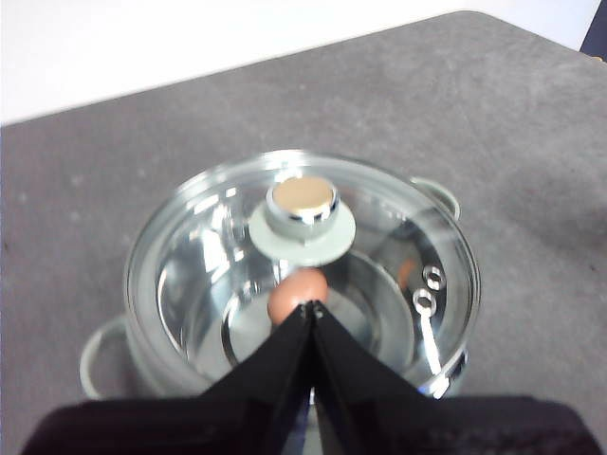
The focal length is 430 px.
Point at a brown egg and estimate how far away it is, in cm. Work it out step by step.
Location: (297, 292)
Edges: (267, 306), (326, 279)
Size in pixels = √((326 - 267)² + (306 - 279)²) = 65 px
True size ≈ 4.6 cm
Distance from the camera = focal length · true size / size in pixels = 430 · 4.6 / 65 = 30.4 cm
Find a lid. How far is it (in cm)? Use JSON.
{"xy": [379, 237], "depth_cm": 37.9}
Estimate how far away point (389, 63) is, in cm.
81.8
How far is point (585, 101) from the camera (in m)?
0.720
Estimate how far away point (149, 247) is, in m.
0.319
